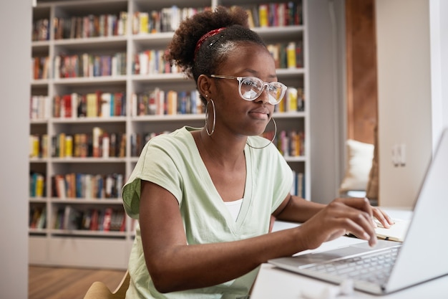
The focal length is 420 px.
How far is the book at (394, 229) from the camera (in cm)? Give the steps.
Edge pixels: (374, 220), (408, 225)
Actual size ~ 8.9 cm
Size in pixels = sqrt((408 - 374)**2 + (225 - 220)**2) = 34 px
Distance = focal length * actual size / size in pixels = 420 * 8.9 / 34 = 109.9 cm
